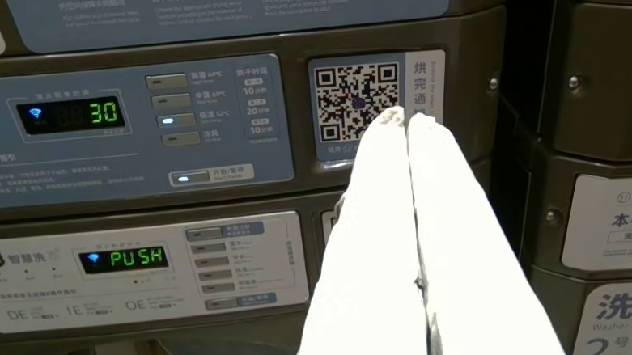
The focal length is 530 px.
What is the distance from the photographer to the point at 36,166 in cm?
41.7

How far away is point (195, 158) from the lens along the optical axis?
41.2 centimetres

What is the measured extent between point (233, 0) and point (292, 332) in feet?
1.05

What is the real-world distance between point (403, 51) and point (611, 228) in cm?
26.0

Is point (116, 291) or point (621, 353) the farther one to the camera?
point (621, 353)

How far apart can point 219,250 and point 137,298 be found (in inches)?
3.67

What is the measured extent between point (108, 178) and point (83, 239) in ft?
0.23

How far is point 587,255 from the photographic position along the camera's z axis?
48.3cm

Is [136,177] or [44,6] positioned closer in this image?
[44,6]

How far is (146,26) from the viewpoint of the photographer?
358 mm

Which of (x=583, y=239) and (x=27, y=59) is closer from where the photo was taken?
(x=27, y=59)

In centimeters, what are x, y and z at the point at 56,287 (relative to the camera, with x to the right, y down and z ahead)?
(-22.5, 9.6, 48.5)

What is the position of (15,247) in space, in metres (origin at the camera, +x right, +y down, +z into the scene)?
(-0.248, 0.058, 0.463)

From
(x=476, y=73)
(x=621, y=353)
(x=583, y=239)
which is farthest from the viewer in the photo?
(x=621, y=353)

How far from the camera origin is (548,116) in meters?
0.44

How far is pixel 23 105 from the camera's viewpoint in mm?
390

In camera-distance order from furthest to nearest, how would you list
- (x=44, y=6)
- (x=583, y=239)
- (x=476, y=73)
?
(x=583, y=239), (x=476, y=73), (x=44, y=6)

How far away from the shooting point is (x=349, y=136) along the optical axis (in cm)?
41.4

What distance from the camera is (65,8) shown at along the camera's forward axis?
35.2 cm

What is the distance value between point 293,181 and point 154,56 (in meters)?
0.14

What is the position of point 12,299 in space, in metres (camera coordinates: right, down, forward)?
(-0.267, 0.108, 0.494)

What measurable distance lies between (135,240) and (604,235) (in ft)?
1.35

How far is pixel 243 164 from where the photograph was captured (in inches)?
16.38
